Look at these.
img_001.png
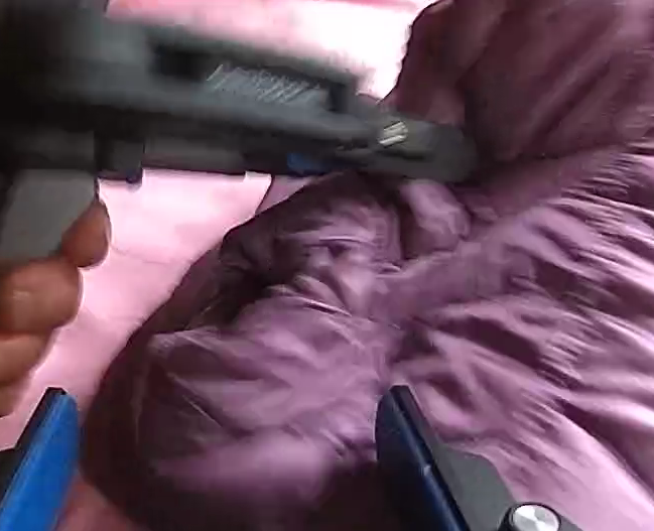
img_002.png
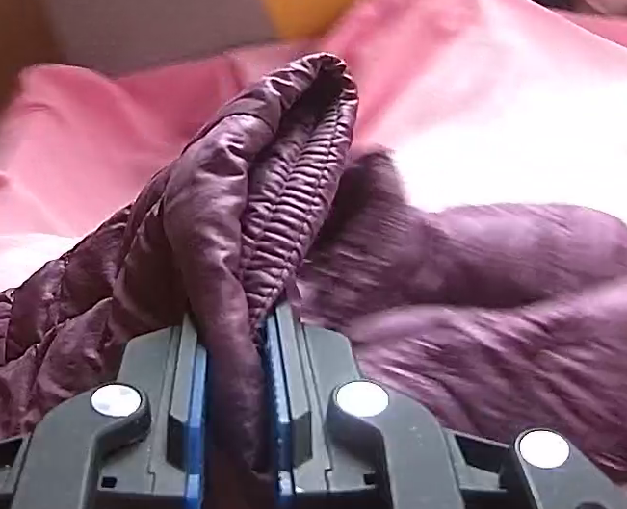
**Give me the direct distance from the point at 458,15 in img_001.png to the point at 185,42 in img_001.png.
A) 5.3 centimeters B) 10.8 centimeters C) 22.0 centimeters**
B

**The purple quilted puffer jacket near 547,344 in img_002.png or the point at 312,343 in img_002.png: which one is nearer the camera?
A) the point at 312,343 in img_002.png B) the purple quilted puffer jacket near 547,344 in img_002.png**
A

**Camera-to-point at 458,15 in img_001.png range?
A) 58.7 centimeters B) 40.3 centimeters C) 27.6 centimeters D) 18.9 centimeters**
D

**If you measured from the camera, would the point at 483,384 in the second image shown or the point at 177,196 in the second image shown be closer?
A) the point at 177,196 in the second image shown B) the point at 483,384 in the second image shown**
A

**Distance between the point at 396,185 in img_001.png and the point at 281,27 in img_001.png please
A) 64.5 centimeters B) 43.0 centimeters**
B

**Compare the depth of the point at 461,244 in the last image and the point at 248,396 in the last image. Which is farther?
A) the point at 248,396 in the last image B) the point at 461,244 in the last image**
B

